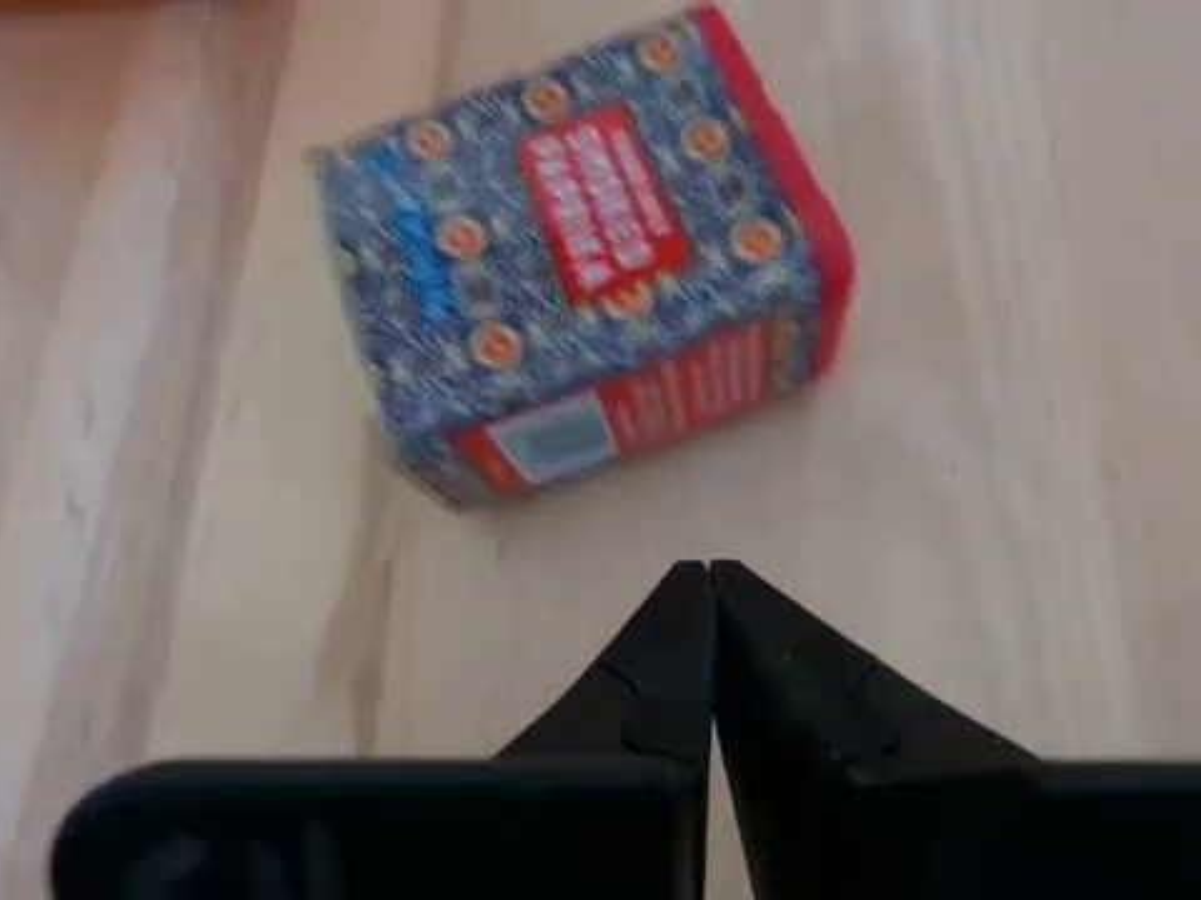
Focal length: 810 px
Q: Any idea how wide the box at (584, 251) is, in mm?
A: About 80 millimeters, judging by the image.
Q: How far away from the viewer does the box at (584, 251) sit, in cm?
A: The box at (584, 251) sits about 13.4 centimeters away.
